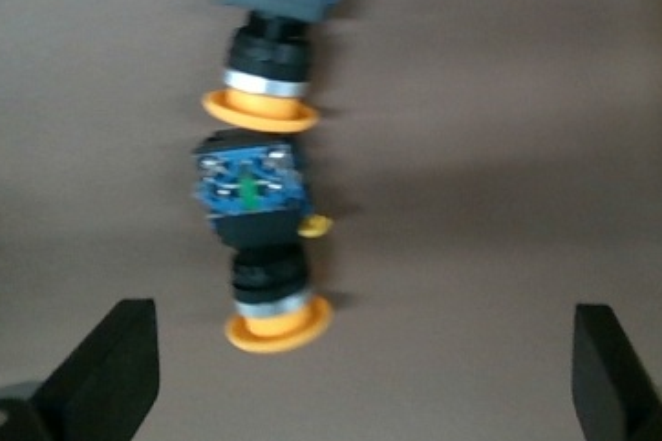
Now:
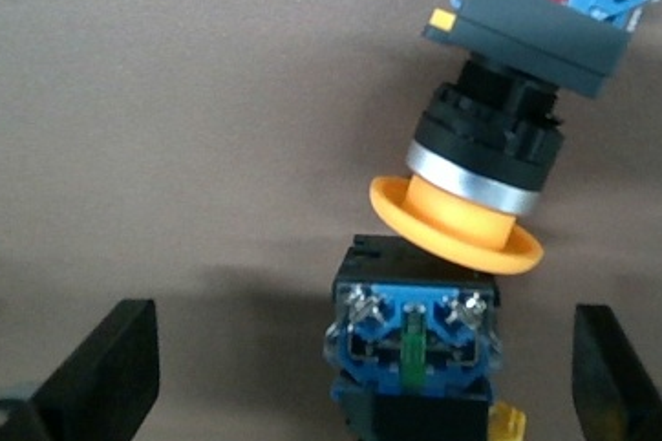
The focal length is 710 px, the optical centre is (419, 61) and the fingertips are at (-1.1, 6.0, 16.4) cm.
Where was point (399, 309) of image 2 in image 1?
[236, 164]
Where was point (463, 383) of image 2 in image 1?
[280, 200]
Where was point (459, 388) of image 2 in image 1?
[279, 204]
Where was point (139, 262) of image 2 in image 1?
[82, 171]
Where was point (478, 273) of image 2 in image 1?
[280, 135]
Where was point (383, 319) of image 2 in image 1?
[227, 172]
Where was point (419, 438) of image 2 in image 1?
[261, 237]
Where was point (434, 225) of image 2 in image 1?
[247, 113]
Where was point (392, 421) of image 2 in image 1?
[244, 230]
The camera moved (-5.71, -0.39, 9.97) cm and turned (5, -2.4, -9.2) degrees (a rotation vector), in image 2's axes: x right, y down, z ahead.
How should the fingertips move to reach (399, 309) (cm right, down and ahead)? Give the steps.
Match in image 1: (236, 164)
Lens distortion: small
Without the rotation = (236, 164) rotated by (-5, 2.4, 9.2) degrees = (246, 198)
Parallax in x = 246 - 399 = -153 px
Pixels from centre = 246 - 419 = -173 px
Depth = (focal length * move right - pixels from centre * move ahead) / parallax = (710 * (-5.71) - (-173) * 9.97) / (-153) = (-4054.1 - (-1724.81)) / (-153) = -2329.29 / (-153) = 15.2 cm
Right of the camera = (x - centre x) * depth / focal length = (399 - 419) * 15.2 / 710 = -0.4 cm
Down from the camera = (y - centre y) * depth / focal length = (309 - 61) * 15.2 / 710 = 5.3 cm
From the fingertips = (right, down, depth) - fingertips = (-0.4, 5.3, 15.2) - (-1.1, 6.0, 16.4) = (0.7, -0.7, -1.2) cm
If I closed now, would that point be between the fingertips? yes
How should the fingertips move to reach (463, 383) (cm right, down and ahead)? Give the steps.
Match in image 1: (280, 200)
Lens distortion: small
Without the rotation = (280, 200) rotated by (-5, 2.4, 9.2) degrees = (283, 242)
Parallax in x = 283 - 463 = -180 px
Pixels from centre = 283 - 419 = -136 px
Depth = (focal length * move right - pixels from centre * move ahead) / parallax = (710 * (-5.71) - (-136) * 9.97) / (-180) = (-4054.1 - (-1355.92)) / (-180) = -2698.18 / (-180) = 15.0 cm
Right of the camera = (x - centre x) * depth / focal length = (463 - 419) * 15.0 / 710 = 0.9 cm
Down from the camera = (y - centre y) * depth / focal length = (383 - 61) * 15.0 / 710 = 6.8 cm
From the fingertips = (right, down, depth) - fingertips = (0.9, 6.8, 15.0) - (-1.1, 6.0, 16.4) = (2.0, 0.8, -1.4) cm
If I closed now, would that point be between the fingertips? yes
